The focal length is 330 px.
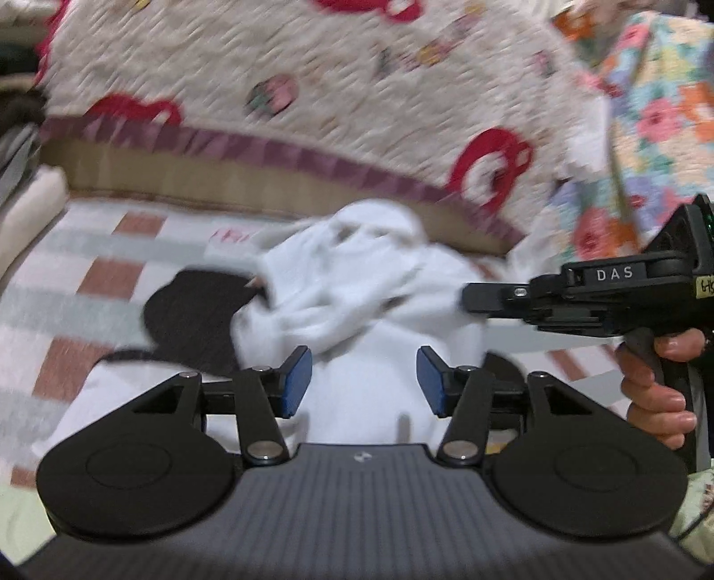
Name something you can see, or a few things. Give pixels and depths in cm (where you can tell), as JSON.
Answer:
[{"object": "dark garment", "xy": [192, 308], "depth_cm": 31.4}, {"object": "checked cover", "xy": [89, 277], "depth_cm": 28.2}, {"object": "crumpled white garment", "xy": [357, 286]}]

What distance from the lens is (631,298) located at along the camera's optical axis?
0.12 meters

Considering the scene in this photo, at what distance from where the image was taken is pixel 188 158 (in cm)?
46.2

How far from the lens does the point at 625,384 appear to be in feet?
0.49

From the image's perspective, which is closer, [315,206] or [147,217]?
[147,217]

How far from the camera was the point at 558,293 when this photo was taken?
144mm

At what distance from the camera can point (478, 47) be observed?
1.568 feet

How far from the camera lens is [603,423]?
0.195 ft

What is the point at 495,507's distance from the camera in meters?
0.04

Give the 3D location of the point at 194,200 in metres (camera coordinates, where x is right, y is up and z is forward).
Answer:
(-0.278, 0.133, 0.505)

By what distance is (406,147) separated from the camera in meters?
0.56

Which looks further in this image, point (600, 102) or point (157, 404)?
point (600, 102)

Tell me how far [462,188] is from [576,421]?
1.913ft

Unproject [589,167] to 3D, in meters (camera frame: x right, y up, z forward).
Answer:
(0.496, 0.241, 0.567)

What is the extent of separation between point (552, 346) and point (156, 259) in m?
0.60

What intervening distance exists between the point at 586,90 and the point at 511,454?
849 millimetres

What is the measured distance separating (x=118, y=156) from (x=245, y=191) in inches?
9.32

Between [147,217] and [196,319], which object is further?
[147,217]
